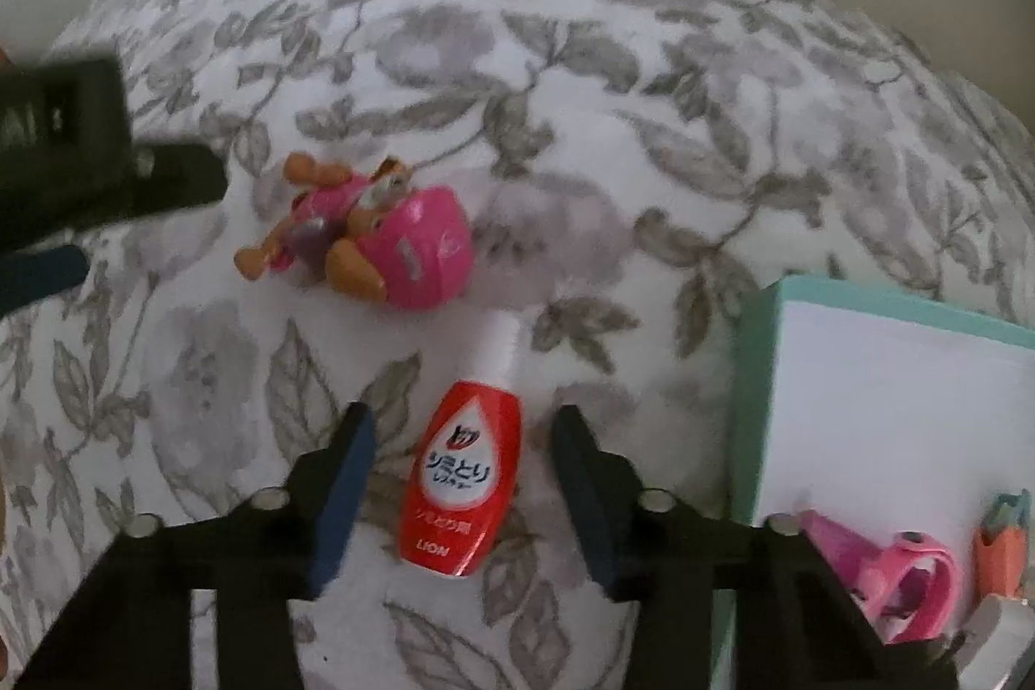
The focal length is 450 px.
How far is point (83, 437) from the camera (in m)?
0.144
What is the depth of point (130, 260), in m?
0.174
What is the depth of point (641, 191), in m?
0.147
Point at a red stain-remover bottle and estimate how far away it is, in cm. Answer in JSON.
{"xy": [460, 484], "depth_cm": 10.5}
